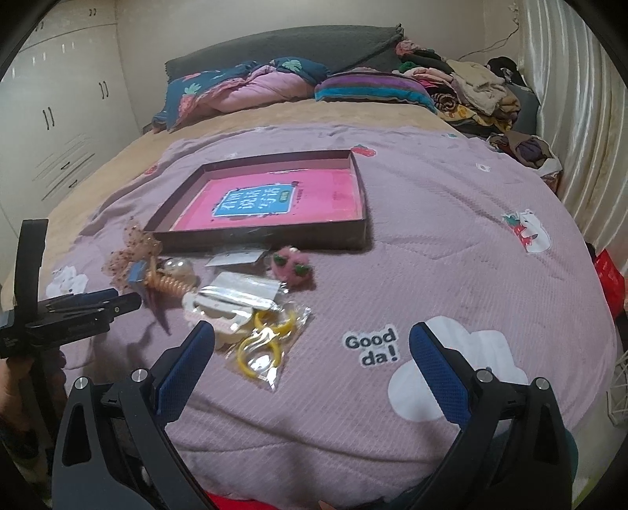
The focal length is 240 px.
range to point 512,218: 285 millimeters
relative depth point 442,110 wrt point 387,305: 978 millimeters
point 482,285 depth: 218 millimeters
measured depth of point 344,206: 335 millimeters
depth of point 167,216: 341 millimeters
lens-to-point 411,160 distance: 433 millimeters
